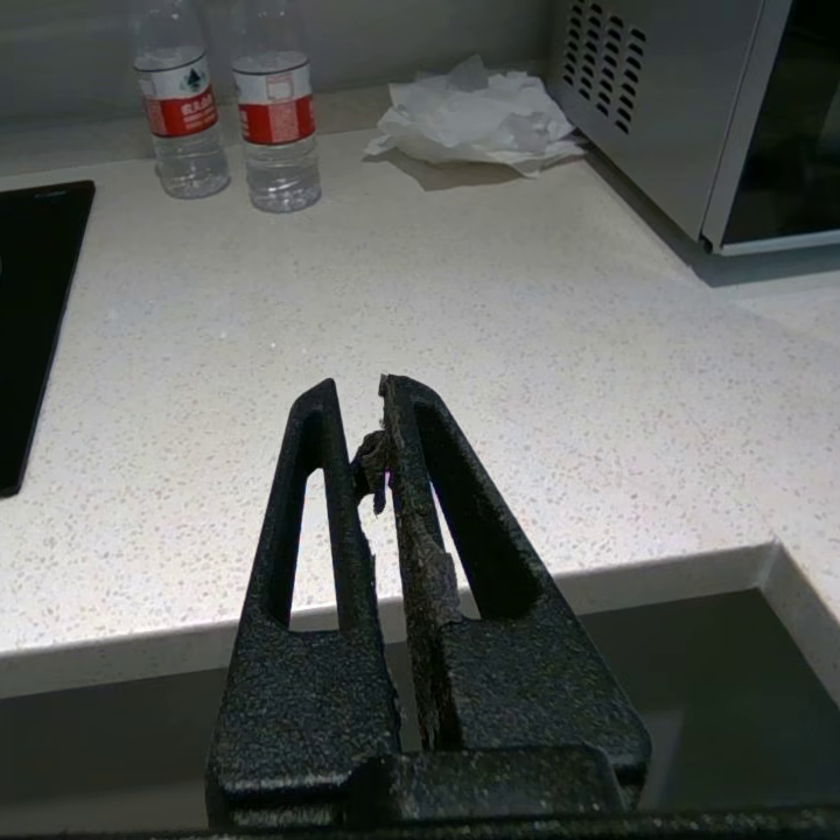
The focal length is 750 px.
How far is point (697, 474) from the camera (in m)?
0.399
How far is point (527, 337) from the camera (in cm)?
49.9
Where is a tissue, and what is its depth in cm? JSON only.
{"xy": [476, 118], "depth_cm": 70.0}
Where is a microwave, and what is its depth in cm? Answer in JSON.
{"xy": [807, 120], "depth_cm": 44.7}
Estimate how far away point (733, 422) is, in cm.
42.5
